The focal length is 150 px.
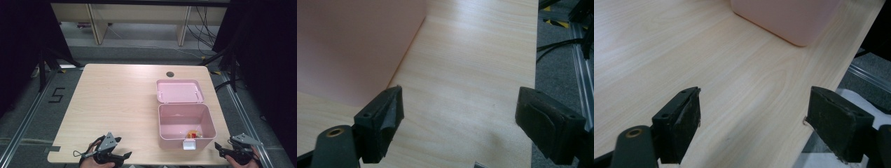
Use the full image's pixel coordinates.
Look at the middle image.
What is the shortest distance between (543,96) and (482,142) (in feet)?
0.191

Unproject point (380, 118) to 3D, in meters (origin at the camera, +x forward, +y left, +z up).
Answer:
(0.066, 0.028, -0.015)

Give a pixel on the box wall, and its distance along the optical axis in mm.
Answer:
(357,45), 95 mm

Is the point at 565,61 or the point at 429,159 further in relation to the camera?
the point at 565,61

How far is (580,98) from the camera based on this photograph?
77.4 centimetres

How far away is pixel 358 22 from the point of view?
9.0 centimetres

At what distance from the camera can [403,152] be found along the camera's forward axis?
0.114 metres

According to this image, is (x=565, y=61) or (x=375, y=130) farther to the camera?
(x=565, y=61)

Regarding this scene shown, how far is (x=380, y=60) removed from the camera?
0.121m

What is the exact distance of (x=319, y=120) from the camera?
126mm

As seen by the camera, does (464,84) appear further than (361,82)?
Yes

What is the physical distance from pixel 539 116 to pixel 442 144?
7.1cm

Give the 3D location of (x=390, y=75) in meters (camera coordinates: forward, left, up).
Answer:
(0.139, 0.051, 0.008)

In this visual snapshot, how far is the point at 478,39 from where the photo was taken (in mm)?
168

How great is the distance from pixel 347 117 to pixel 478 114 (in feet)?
0.361

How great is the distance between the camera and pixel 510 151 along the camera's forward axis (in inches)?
4.49

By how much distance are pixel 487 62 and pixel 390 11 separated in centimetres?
9.9

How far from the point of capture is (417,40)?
16.8 cm
